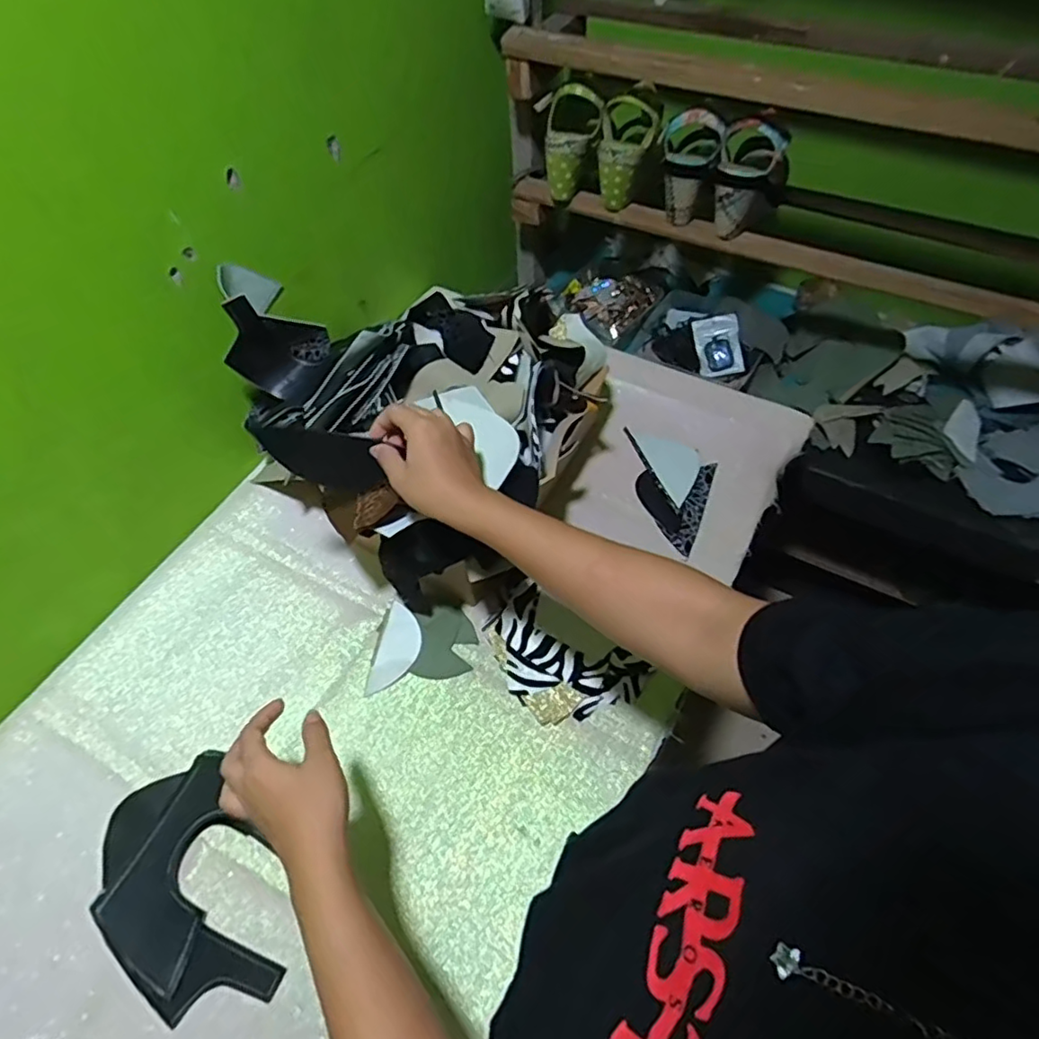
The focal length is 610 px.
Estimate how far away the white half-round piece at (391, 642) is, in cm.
67.0
